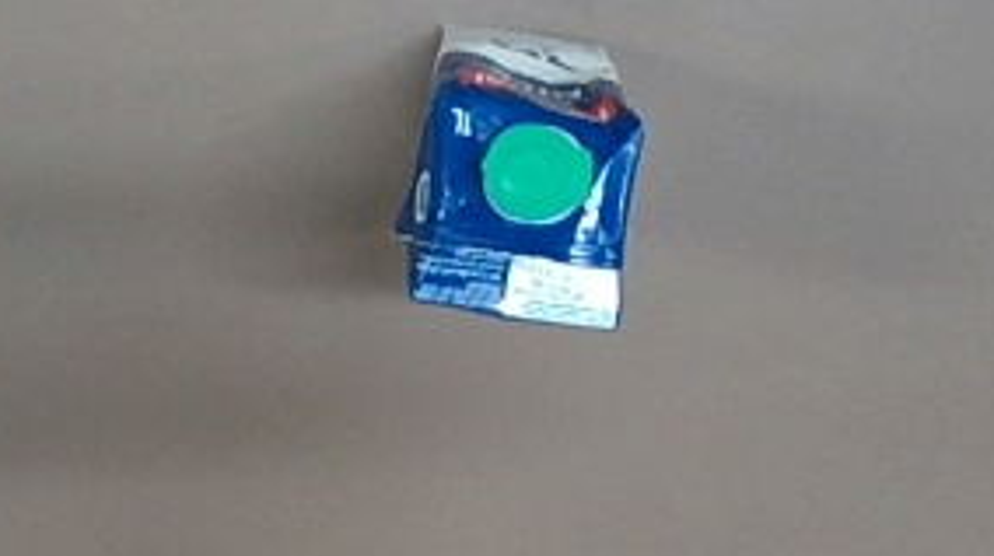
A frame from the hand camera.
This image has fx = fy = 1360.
The width of the green cap is 35 millimetres.
Relative to the camera, the green cap sits at a depth of 438 millimetres.
